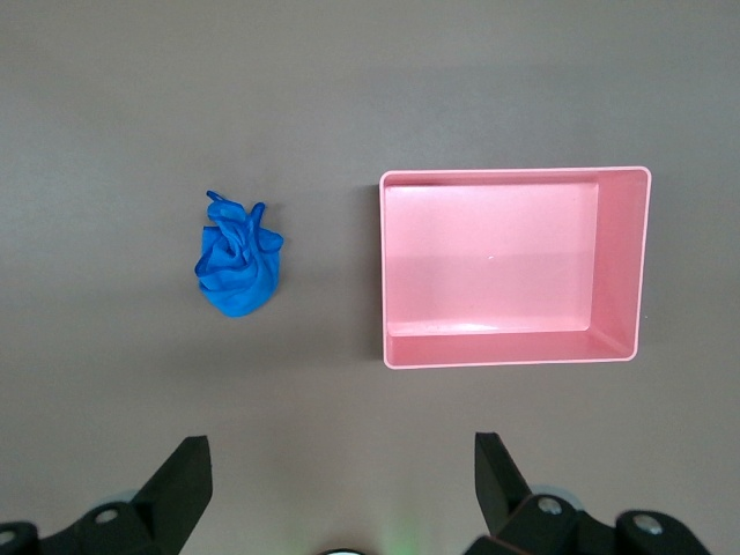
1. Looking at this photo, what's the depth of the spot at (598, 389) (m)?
Looking through the camera, the spot at (598, 389) is about 0.673 m away.
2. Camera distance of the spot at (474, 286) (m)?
Looking through the camera, the spot at (474, 286) is about 0.639 m away.
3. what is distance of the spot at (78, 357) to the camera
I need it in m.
Along the camera's viewing axis, the spot at (78, 357) is 0.650 m out.
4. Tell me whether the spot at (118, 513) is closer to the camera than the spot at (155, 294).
yes
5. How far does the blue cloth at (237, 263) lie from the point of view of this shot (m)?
The distance between the lens and the blue cloth at (237, 263) is 0.595 m.
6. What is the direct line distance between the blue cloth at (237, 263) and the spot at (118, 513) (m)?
Straight-line distance, the blue cloth at (237, 263) to the spot at (118, 513): 0.510 m.
